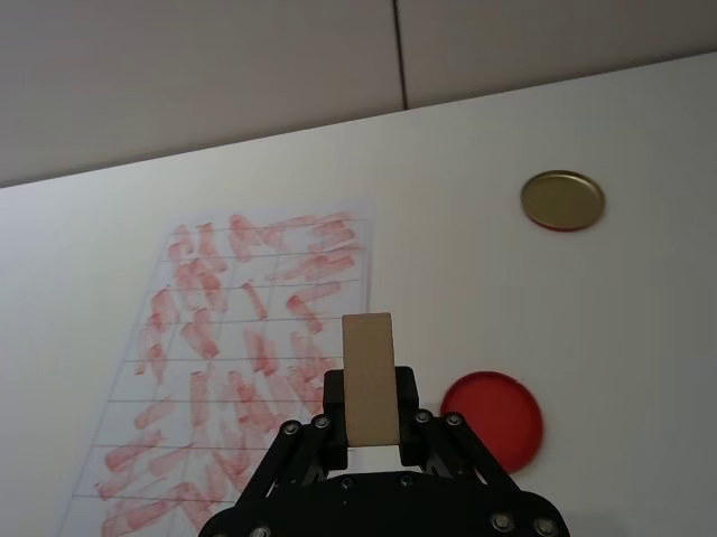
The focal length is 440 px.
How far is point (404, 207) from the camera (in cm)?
39.6
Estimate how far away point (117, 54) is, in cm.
42.0
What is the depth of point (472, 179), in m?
0.402
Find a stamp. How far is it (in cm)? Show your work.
Position in the image: (370, 379)
Edge pixels: (365, 313), (374, 445)
Size in pixels = sqrt((374 - 365)^2 + (445 - 313)^2) = 132 px
True size: about 4.7 cm
Distance from the camera = focal length * true size / size in pixels = 440 * 4.7 / 132 = 15.7 cm
